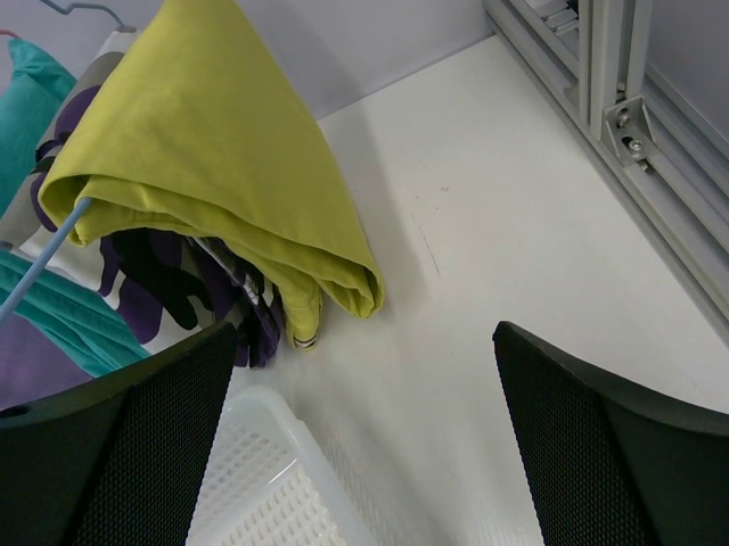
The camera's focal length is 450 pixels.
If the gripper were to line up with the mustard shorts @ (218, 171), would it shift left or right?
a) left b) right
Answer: a)
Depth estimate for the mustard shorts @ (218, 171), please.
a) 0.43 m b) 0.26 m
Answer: b)
